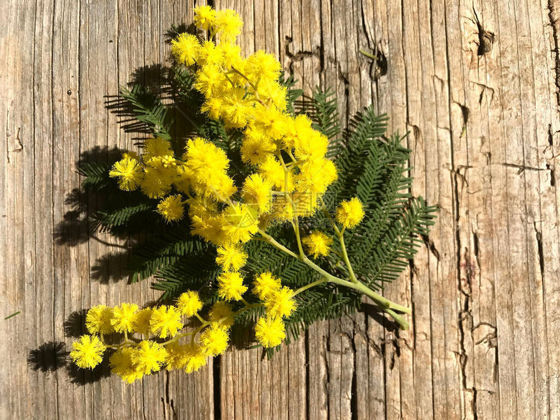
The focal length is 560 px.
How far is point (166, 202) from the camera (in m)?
0.15
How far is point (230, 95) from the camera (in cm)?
15.1
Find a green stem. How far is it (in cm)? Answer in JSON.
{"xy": [353, 285], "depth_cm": 16.8}
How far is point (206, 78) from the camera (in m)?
0.15
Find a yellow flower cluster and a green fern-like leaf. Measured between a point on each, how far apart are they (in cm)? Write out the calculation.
Yellow flower cluster: pixel (222, 206), depth: about 16.2 cm
Green fern-like leaf: pixel (397, 244), depth: about 17.0 cm
Gap in the image plane: about 5.4 cm
Depth gap = 17.0 - 16.2 = 0.8 cm
Distance = sqrt(gap in the image plane^2 + depth gap^2) = sqrt(5.4^2 + 0.8^2) = 5.5 cm
